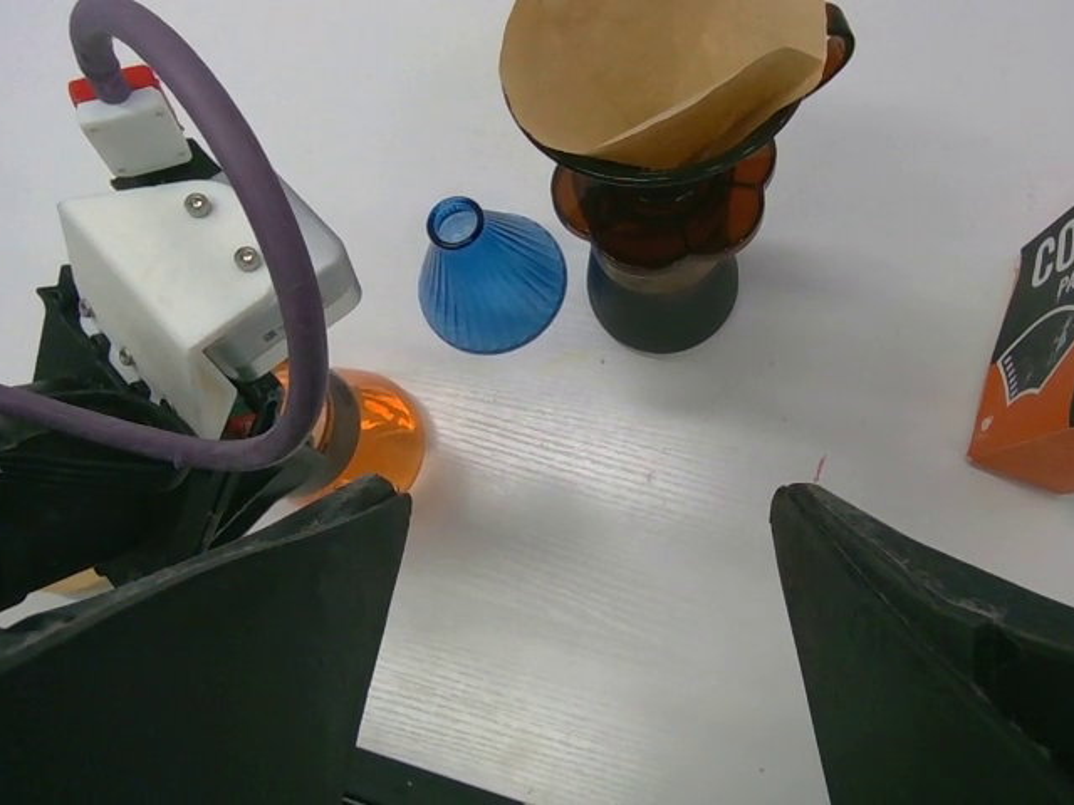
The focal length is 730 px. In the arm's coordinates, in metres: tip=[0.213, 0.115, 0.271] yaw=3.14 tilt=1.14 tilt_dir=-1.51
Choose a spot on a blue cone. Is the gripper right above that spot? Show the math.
Blue cone: at (492, 267)
Going straight down, the gripper lands at: (654, 553)
Error right in the image: about -0.086 m
Error up in the image: about 0.156 m
Image right, in the arm's axes = (cos(yaw), sin(yaw)) = (cos(3.14), sin(3.14)) = (-1.000, 0.002)
Image up, in the arm's axes = (-sin(yaw), cos(yaw)) = (-0.002, -1.000)
Move = error right * image right + error up * image up = -0.086 * (-1.000, 0.002) + 0.156 * (-0.002, -1.000) = (0.086, -0.156) m
New position = tip + move = (0.213, 0.115) + (0.086, -0.156) = (0.299, -0.041) m
Length of the move = sqrt(0.086^2 + (-0.156)^2) = 0.178 m
Lined up (within 0.02 m)? 0.178 >= 0.02, so no
